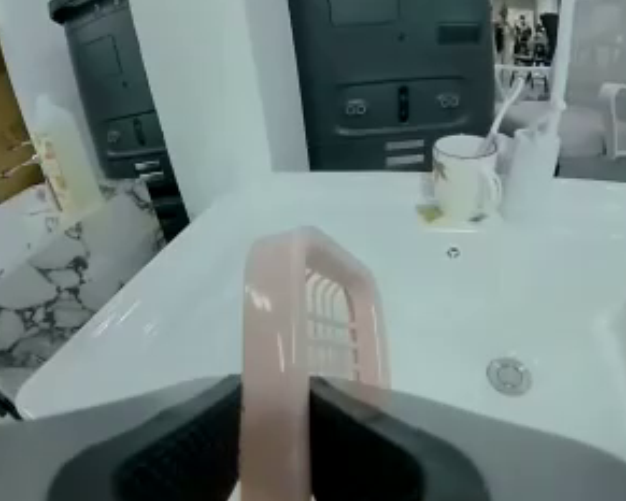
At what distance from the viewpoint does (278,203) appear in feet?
1.613

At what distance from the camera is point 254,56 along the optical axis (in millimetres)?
443

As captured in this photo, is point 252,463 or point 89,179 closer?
point 252,463

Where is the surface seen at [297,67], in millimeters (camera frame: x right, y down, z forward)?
(-29, -425, 685)

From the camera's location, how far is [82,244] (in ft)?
1.594

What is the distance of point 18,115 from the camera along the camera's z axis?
91.3cm

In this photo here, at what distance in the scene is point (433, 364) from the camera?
0.364m

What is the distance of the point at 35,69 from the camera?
810 millimetres

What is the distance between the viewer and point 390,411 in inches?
3.34

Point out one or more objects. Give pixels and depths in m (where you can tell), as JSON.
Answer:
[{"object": "pink holder", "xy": [291, 394], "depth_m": 0.100}, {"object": "white cup", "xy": [463, 177], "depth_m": 0.369}, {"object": "faucet", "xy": [566, 24]}]

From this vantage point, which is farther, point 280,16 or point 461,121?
point 461,121

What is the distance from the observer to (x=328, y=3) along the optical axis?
0.603 metres

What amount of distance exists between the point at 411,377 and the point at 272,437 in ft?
0.950

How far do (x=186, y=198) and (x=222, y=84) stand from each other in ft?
0.834

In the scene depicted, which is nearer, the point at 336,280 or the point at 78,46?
the point at 336,280

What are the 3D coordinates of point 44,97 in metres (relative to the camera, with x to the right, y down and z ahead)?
(-0.530, -0.298, 0.474)

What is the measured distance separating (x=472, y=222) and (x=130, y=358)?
425 millimetres

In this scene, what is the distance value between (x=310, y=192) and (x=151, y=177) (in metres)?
0.729
